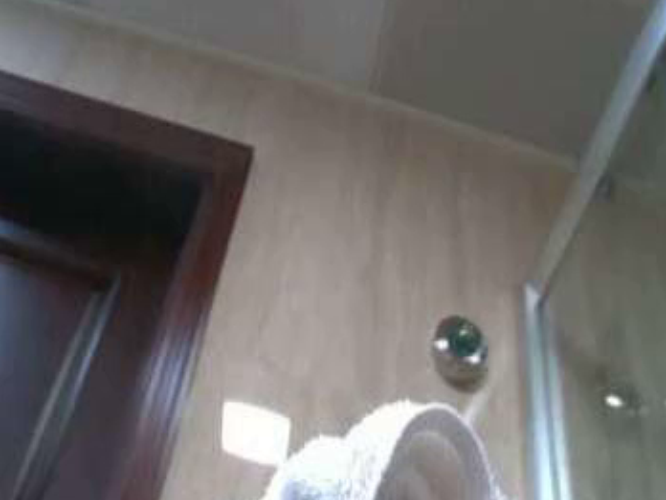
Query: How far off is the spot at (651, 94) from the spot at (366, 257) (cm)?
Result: About 46.4 centimeters.
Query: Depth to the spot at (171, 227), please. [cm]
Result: About 114.3 centimeters.
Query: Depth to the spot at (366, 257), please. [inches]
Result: About 43.0 inches.
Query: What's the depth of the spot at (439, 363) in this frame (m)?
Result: About 0.988 meters.
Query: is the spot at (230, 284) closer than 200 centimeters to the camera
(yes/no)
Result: Yes.
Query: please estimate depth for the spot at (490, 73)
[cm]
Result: About 126.5 centimeters.
